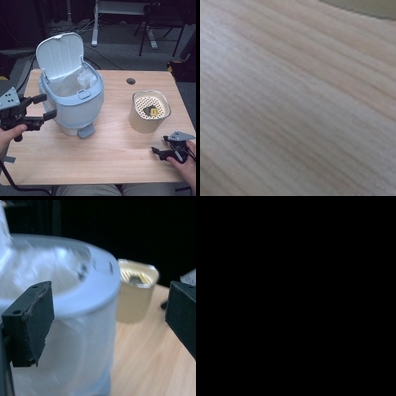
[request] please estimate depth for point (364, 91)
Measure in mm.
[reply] 120
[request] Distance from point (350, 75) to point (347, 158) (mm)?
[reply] 26
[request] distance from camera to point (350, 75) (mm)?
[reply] 122
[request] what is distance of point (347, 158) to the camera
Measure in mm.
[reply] 109
